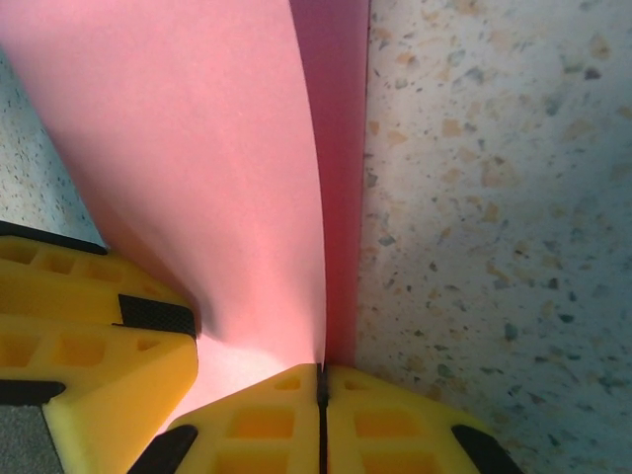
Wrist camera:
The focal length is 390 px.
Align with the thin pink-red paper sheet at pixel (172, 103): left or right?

left

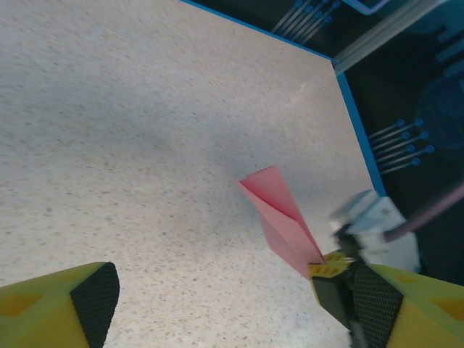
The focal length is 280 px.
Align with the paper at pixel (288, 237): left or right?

right

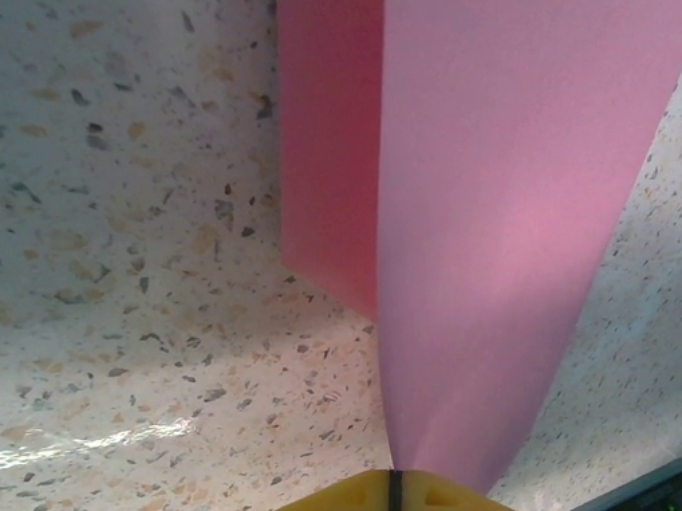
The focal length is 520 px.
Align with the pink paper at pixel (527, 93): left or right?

right

